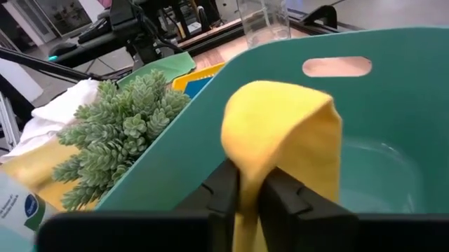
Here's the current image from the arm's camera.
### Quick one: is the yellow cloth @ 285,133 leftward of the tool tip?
No.

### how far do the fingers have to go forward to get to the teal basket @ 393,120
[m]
0.104 m.

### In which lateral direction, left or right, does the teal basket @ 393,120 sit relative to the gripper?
Right.

